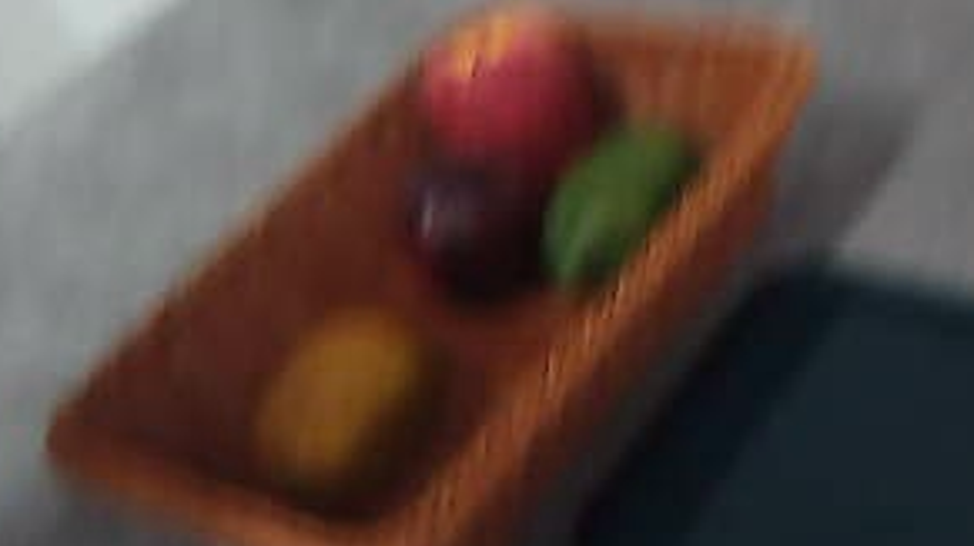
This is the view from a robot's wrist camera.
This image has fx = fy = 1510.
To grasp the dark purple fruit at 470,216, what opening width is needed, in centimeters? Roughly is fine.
5 cm.
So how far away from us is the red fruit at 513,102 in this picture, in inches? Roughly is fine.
24 in.
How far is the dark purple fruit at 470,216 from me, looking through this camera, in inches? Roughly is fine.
22 in.
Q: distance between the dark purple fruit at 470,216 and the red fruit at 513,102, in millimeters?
64 mm.
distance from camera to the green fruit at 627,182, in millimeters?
557 mm.
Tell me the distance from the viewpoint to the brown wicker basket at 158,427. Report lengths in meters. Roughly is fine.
0.57 m.
